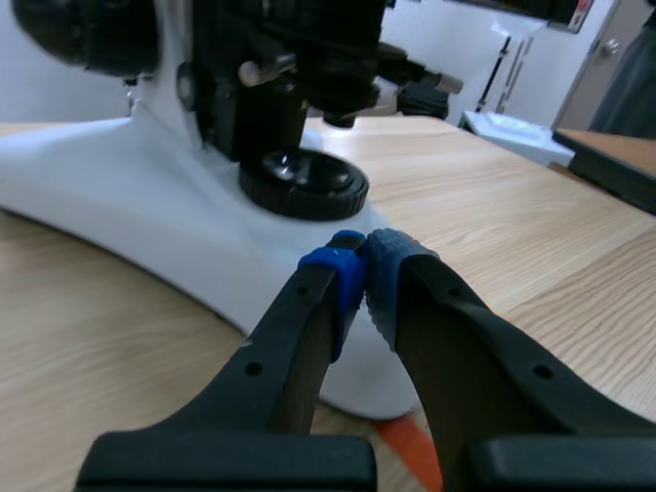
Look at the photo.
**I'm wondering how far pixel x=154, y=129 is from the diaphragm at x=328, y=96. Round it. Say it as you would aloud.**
thirteen centimetres

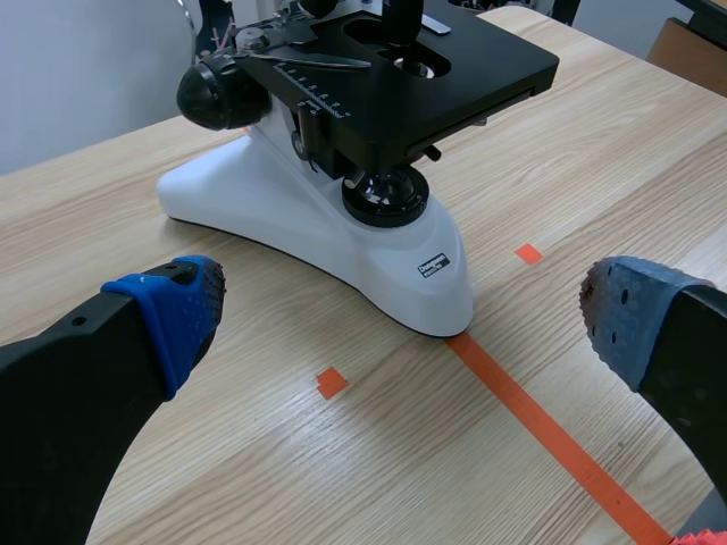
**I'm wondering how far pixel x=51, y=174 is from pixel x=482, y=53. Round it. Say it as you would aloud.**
forty-four centimetres

